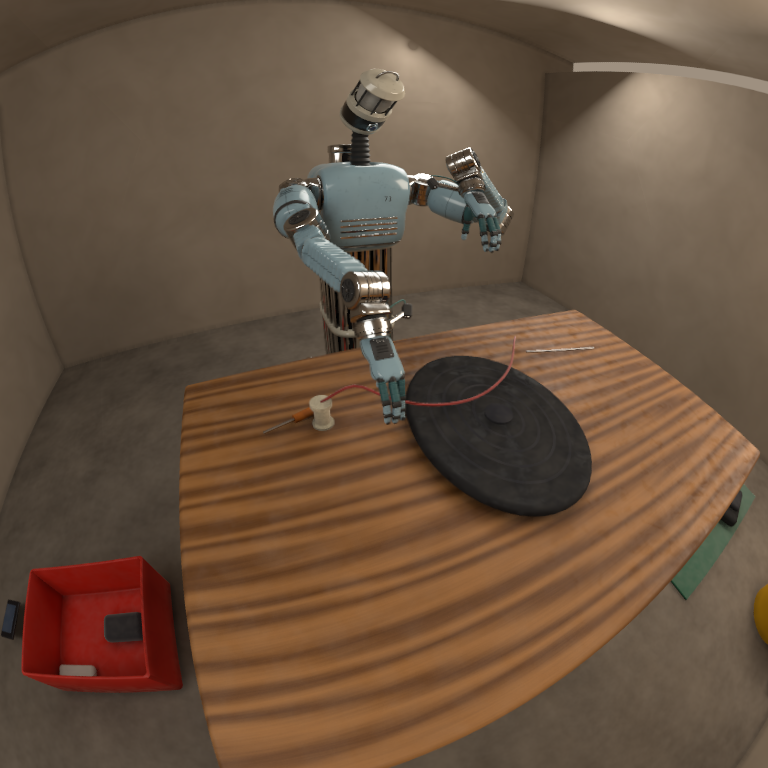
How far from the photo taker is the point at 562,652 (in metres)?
0.348

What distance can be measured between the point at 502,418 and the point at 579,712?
103.2 centimetres

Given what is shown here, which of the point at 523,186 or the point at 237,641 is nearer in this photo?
the point at 237,641

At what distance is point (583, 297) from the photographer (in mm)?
2780

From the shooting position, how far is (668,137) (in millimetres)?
1508

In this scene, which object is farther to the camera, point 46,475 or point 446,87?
point 446,87

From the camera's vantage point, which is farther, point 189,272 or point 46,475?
point 189,272

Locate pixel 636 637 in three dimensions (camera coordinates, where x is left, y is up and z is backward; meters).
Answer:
(-0.904, -0.907, -0.835)

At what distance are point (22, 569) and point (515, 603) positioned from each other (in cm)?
194.7

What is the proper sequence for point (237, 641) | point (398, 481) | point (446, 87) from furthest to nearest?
point (446, 87)
point (398, 481)
point (237, 641)

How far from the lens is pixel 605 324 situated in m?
2.622

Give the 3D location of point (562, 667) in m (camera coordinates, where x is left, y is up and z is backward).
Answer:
(-0.236, -0.374, -0.330)

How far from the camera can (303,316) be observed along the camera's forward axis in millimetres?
2714

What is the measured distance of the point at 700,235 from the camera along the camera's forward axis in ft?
5.220

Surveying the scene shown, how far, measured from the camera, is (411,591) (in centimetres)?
44.2

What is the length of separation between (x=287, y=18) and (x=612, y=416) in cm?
283.6

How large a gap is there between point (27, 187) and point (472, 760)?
368.5 cm

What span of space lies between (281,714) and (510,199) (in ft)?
11.743

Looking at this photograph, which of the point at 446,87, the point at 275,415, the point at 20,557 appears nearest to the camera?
the point at 275,415

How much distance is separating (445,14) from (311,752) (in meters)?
3.527

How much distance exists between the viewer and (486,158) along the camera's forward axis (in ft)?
8.432

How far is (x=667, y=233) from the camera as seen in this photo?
1.834 meters

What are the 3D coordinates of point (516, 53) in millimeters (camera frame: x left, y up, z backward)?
(-1137, 2837, -2013)
